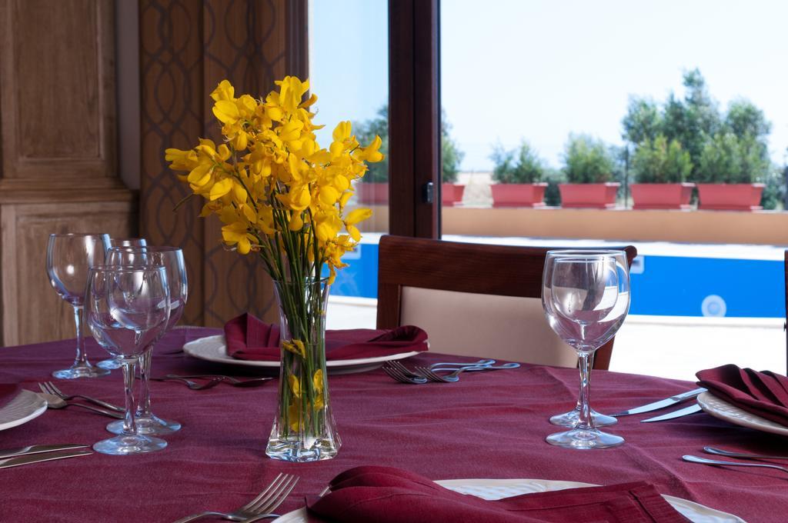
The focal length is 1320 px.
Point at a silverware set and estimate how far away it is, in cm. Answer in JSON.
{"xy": [439, 367], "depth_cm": 150.9}
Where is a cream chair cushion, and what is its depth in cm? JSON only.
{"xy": [485, 326], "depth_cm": 180.3}
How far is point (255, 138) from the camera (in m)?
1.152
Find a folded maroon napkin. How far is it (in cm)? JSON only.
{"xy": [336, 341], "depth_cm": 159.4}
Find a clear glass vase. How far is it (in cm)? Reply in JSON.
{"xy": [303, 377], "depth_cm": 119.1}
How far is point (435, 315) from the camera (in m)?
1.859
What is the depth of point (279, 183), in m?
1.182
